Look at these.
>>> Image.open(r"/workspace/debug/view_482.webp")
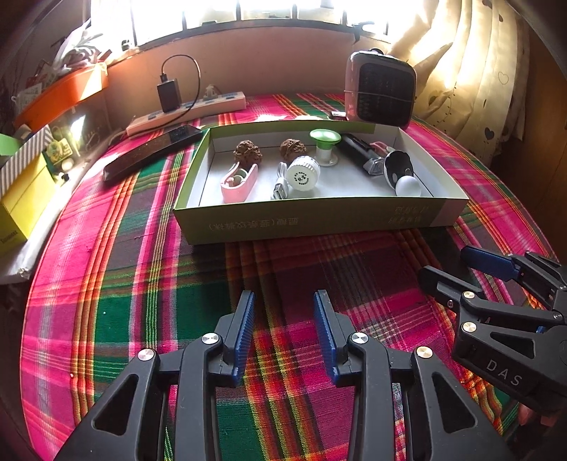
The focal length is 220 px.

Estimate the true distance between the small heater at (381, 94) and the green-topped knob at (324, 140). approx 0.169 m
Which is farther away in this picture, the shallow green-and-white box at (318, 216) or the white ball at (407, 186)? The white ball is the more distant one.
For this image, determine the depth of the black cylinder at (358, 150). About 0.209 m from the camera.
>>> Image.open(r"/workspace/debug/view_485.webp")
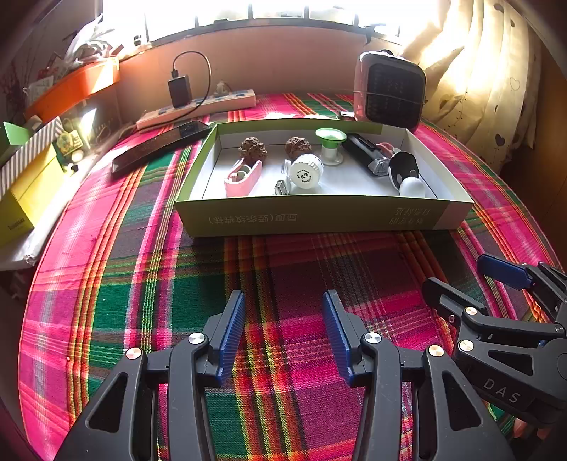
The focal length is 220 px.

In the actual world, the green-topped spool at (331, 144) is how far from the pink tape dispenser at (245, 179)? roughly 0.098 m
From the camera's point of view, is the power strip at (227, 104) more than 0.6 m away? no
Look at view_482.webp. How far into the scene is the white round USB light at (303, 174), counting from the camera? I'd estimate 0.176 m.
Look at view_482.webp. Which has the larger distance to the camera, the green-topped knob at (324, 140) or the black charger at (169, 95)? It would be the black charger.
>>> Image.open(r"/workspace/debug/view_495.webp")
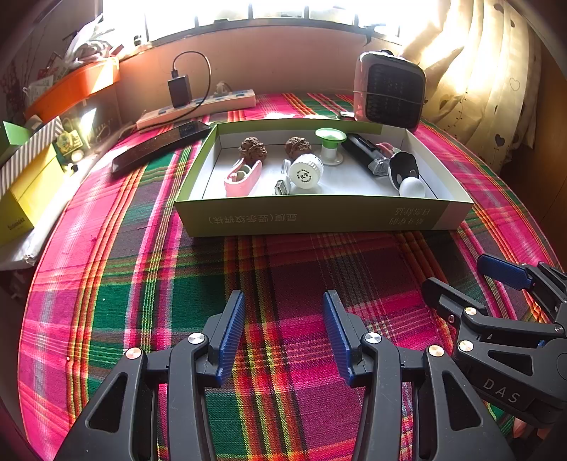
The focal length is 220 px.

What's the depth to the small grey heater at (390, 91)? The camera is 0.238 m from the small grey heater at (390, 91).
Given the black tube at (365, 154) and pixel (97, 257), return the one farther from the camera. My answer is the black tube at (365, 154).
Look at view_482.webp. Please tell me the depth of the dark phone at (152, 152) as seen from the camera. The dark phone at (152, 152) sits about 0.241 m away.
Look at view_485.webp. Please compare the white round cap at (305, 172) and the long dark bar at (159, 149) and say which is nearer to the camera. The white round cap is closer.
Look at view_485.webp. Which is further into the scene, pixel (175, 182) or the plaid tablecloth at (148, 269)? It would be pixel (175, 182).
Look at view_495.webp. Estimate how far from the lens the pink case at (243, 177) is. The camera is 0.186 m from the pink case at (243, 177).
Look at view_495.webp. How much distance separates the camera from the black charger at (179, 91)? The depth is 0.323 m.
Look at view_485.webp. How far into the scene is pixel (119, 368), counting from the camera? Its depth is about 0.052 m.
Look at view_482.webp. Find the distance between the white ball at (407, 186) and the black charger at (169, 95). Estimated: 0.435 m.
